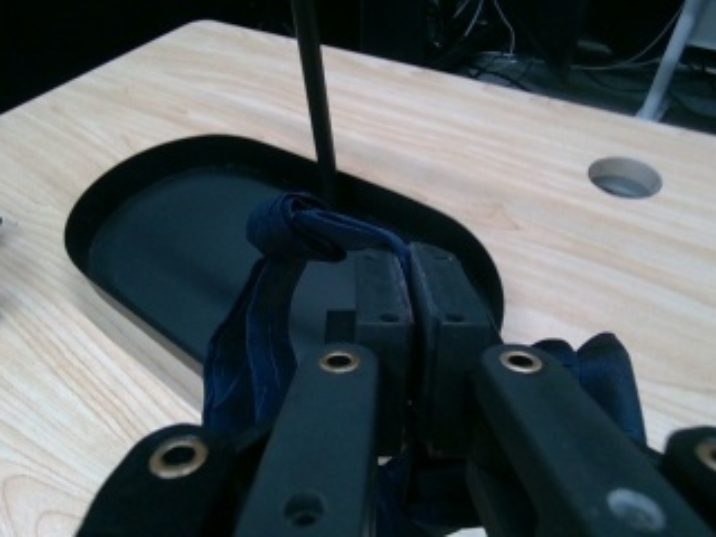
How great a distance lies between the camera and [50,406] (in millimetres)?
261

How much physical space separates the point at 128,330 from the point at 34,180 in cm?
21.4

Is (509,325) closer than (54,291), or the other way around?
(509,325)

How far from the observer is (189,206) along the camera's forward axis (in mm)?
362

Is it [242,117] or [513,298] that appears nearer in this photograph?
[513,298]

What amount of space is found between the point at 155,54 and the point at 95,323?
39.9 centimetres

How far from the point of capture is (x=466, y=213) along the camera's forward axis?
1.100 feet

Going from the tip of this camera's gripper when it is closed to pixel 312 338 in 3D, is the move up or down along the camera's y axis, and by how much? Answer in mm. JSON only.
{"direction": "down", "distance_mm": 33}

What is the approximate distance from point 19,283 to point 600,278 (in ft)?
1.233

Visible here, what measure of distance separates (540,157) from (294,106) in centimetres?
22.9

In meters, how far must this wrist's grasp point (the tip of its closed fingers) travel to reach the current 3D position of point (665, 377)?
0.200

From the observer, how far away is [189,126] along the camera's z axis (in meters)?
0.450

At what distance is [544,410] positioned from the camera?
0.199 feet

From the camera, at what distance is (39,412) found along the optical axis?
25.8 centimetres

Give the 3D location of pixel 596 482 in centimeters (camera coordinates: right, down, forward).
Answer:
(2.5, 2.2, 5.0)

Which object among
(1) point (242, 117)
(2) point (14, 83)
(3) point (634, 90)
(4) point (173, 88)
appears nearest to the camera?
(1) point (242, 117)

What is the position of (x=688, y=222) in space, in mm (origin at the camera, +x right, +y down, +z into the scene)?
(215, -30, 312)

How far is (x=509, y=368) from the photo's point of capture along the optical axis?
7.0 cm

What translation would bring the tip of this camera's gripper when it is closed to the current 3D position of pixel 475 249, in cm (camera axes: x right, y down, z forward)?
(5.7, -1.7, 16.3)

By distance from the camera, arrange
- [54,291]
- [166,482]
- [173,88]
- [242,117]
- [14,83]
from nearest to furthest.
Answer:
[166,482], [54,291], [242,117], [173,88], [14,83]

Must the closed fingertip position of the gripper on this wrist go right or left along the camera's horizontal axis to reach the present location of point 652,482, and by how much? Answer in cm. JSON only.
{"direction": "right", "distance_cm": 2.0}

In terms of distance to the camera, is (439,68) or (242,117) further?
(439,68)

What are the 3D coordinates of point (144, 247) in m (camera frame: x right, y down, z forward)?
(-0.148, -0.015, 0.337)

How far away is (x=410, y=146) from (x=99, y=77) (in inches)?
14.72

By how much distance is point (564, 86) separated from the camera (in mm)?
1678

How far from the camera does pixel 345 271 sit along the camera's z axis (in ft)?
0.999
